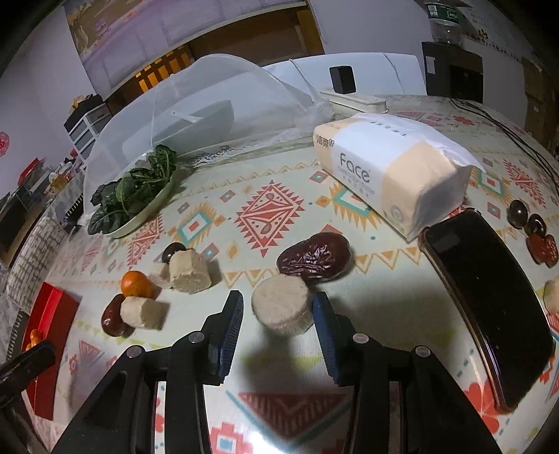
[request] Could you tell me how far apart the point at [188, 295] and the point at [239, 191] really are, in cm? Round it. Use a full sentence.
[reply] From the point at [188, 295] to the point at [239, 191] it is 14 centimeters.
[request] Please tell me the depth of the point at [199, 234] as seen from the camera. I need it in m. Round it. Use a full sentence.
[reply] The point at [199, 234] has a depth from the camera of 0.23 meters.
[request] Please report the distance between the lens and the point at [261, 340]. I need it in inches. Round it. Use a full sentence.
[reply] The camera sees the point at [261, 340] at a depth of 5 inches.
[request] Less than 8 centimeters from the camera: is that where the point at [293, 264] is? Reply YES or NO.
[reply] NO.
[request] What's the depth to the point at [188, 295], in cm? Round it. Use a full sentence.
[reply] In this image, the depth of the point at [188, 295] is roughly 18 centimeters.
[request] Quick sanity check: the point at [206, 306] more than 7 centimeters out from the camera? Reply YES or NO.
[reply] YES.
